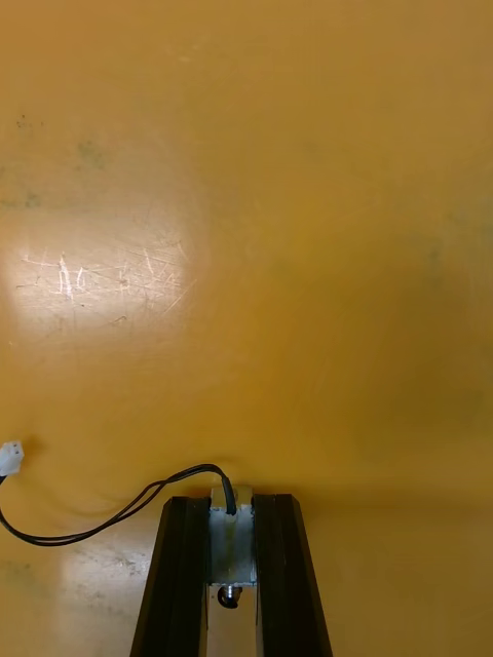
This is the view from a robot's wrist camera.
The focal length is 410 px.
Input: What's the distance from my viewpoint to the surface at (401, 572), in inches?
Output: Around 4.0 in
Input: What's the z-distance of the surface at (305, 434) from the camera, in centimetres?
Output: Around 10.0 cm
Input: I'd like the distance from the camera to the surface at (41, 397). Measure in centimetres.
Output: Around 10.3 cm
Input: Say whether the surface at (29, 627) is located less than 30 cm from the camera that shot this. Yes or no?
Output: Yes
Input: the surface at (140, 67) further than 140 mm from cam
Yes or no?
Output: No
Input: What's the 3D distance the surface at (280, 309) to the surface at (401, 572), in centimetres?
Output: Around 7.4 cm
